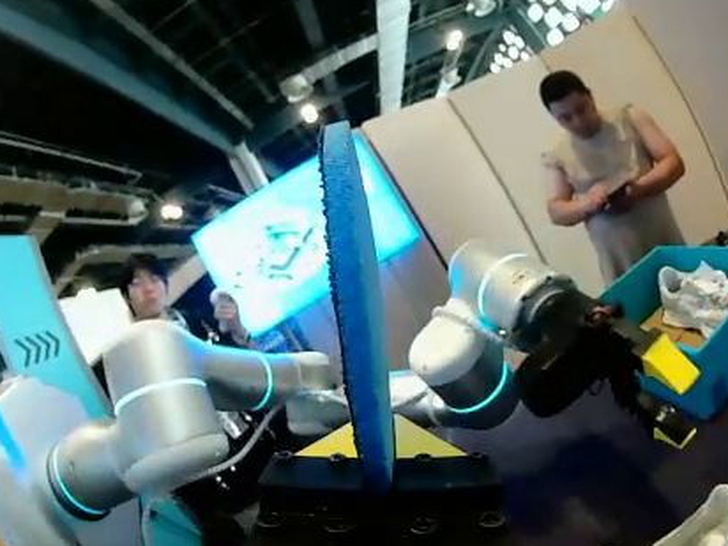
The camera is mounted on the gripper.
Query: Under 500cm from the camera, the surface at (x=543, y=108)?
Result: Yes.
